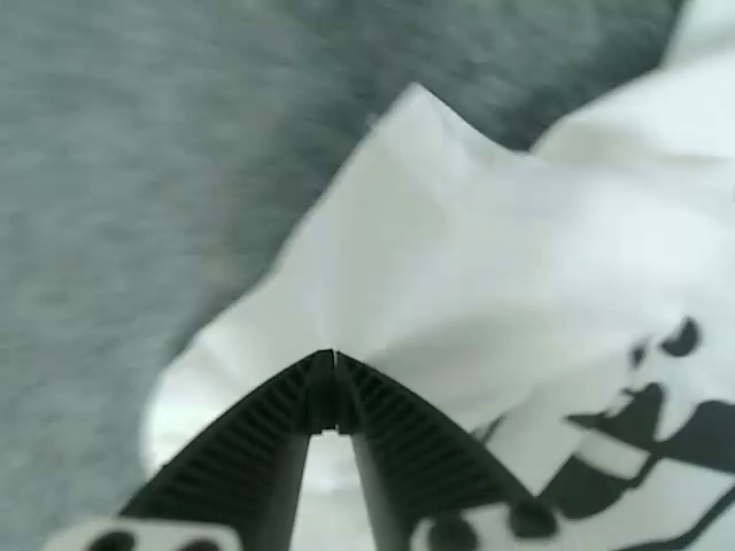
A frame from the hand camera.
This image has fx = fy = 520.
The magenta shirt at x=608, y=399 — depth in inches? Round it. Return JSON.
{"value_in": null}
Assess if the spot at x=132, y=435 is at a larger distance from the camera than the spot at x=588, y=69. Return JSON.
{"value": true}
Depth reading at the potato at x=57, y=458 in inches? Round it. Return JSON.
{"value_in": null}
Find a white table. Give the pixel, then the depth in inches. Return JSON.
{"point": null, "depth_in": null}
